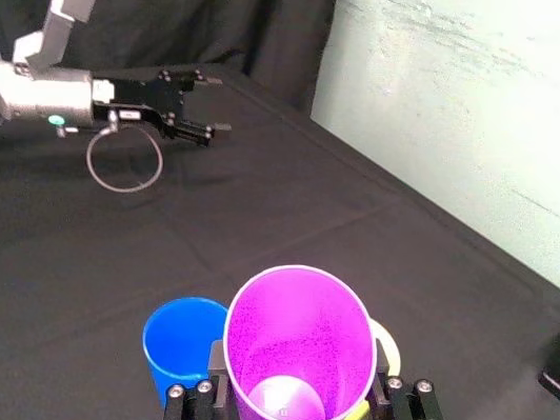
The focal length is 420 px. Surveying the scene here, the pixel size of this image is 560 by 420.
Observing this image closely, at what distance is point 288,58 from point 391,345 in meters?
0.79

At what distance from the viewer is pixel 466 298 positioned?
1.496 ft

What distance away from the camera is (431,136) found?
2.934 ft

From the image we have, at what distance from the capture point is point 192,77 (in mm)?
503

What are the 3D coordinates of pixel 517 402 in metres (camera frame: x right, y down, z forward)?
(0.208, 0.169, 0.361)

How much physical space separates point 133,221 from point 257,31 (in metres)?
0.63

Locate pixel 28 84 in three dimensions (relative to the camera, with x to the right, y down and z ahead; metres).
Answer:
(-0.245, -0.122, 0.398)

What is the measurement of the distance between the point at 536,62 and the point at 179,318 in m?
0.71

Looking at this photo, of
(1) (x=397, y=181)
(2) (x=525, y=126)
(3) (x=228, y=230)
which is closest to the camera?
(3) (x=228, y=230)

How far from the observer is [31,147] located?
1.860ft

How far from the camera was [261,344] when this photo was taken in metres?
0.19

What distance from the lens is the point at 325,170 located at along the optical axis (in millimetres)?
636

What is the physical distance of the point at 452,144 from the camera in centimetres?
85.8

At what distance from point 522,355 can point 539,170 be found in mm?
441

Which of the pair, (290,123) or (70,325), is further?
(290,123)

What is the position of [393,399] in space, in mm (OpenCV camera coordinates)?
(41, 69, 149)

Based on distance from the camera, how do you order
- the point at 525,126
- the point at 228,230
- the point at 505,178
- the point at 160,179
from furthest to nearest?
the point at 505,178 > the point at 525,126 > the point at 160,179 > the point at 228,230

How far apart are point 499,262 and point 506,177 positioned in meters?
0.33

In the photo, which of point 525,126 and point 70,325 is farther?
point 525,126

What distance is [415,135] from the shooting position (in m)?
0.93

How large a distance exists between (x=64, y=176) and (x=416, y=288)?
17.77 inches

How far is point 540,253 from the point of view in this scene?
75.8 centimetres
